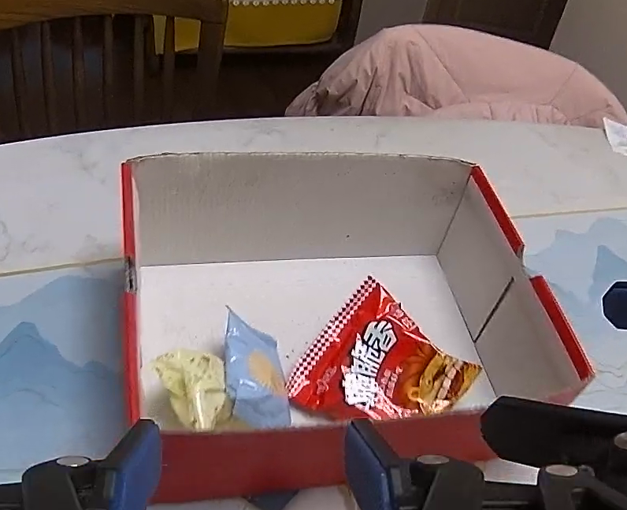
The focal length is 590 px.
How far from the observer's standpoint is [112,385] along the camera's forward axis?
39.2 cm

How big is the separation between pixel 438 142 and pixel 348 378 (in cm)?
39.3

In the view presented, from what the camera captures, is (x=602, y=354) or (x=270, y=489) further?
(x=602, y=354)

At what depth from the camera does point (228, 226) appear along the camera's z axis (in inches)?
18.35

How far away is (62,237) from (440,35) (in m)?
0.668

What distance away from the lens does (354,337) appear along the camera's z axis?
0.408 metres

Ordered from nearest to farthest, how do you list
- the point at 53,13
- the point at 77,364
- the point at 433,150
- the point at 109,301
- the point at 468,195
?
1. the point at 77,364
2. the point at 109,301
3. the point at 468,195
4. the point at 433,150
5. the point at 53,13

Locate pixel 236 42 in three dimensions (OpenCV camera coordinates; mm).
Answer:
(-263, -764, 2014)

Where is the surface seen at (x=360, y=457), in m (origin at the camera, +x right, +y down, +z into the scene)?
(0.011, 0.045, 0.126)

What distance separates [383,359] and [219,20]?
2.398ft

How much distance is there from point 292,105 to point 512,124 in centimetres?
40.2

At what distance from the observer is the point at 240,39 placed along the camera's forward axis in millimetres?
2009

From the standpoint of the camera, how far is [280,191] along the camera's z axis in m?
0.453

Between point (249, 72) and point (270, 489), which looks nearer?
point (270, 489)

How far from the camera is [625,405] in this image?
468 millimetres

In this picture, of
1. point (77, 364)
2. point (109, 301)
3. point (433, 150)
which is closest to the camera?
point (77, 364)

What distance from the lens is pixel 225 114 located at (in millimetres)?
1934

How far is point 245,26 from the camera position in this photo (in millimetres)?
1979

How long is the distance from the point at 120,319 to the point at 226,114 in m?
1.596

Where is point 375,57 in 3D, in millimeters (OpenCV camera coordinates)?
(100, -307, 879)

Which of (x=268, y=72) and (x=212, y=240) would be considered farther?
(x=268, y=72)

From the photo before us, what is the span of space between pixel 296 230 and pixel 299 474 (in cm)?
21.1

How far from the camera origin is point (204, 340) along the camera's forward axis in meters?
0.436
